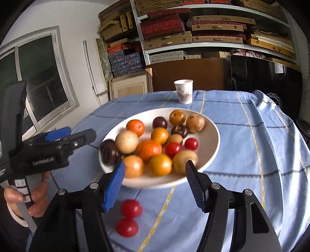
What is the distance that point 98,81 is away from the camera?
54.22 inches

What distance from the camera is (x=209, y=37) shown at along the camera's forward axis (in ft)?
2.63

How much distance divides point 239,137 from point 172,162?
179mm

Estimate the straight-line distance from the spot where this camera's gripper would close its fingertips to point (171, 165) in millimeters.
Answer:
55

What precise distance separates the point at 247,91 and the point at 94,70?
5.828 ft

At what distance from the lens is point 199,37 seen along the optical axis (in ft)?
2.75

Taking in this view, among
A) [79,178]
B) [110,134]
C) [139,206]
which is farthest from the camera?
[110,134]

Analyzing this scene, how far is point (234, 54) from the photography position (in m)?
0.83

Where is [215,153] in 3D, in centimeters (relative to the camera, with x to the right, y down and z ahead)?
(9.5, 3.3, 17.1)

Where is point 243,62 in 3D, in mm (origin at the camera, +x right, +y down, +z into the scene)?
(791, -633, 718)

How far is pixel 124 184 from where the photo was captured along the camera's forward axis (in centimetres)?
15.6

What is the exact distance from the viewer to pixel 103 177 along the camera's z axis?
0.09 meters

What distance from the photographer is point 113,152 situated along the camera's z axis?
0.19m

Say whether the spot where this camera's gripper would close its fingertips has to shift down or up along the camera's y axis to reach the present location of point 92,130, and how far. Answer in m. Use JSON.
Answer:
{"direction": "up", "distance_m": 0.039}

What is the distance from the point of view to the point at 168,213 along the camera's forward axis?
0.464ft

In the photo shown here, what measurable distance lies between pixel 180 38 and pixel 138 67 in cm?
64.9

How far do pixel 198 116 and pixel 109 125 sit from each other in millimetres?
307

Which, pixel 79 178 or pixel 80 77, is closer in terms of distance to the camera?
pixel 79 178

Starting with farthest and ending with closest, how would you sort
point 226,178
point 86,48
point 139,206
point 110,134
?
point 86,48 → point 110,134 → point 226,178 → point 139,206

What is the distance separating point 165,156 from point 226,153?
5.06 inches

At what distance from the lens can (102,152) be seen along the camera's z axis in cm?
21.3

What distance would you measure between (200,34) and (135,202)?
136.8 centimetres

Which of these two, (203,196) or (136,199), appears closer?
(203,196)

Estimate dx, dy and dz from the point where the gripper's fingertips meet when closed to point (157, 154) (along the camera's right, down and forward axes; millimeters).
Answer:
(2, -2, 56)

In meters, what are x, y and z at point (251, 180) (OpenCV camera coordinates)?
(0.160, 0.082, 0.141)

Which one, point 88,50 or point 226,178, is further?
point 88,50

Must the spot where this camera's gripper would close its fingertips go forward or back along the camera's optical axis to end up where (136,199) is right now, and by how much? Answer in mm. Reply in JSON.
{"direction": "forward", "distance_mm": 40}
